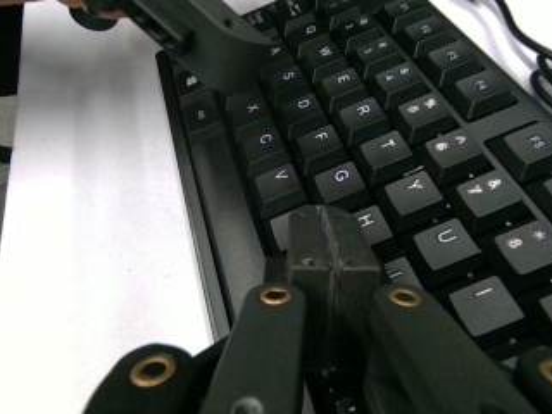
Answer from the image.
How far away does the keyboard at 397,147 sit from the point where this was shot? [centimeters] 12.7 cm, roughly.
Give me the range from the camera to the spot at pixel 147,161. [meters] Depth: 0.176 m.
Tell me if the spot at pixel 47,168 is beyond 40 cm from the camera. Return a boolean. false
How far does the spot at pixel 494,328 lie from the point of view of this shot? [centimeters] Estimated at 9.3 cm.
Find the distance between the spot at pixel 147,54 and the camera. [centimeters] It's about 22.0 cm away.
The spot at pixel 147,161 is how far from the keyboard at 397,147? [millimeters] That's roughly 113 mm.
